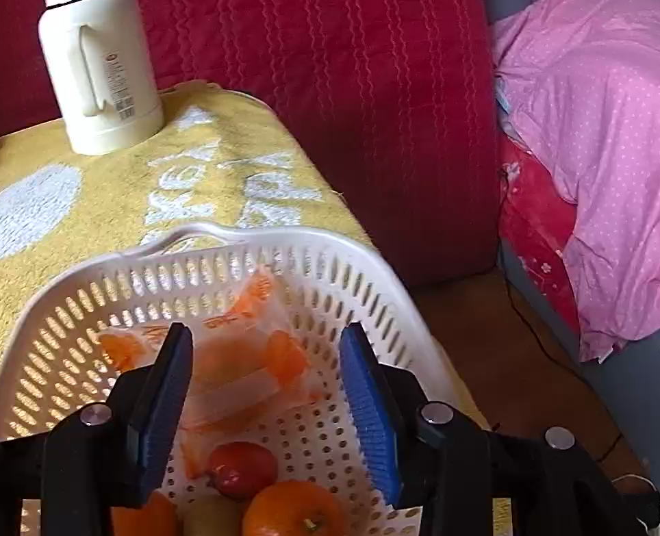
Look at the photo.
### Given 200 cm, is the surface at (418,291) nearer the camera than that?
Yes

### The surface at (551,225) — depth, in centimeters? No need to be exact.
I'd say 99 cm.

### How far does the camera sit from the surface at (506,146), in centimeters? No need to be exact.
About 116 cm.

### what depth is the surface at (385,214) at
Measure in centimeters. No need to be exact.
112 cm or so.

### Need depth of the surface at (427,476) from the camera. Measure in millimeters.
The depth is 70 mm.

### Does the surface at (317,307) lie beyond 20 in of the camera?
No

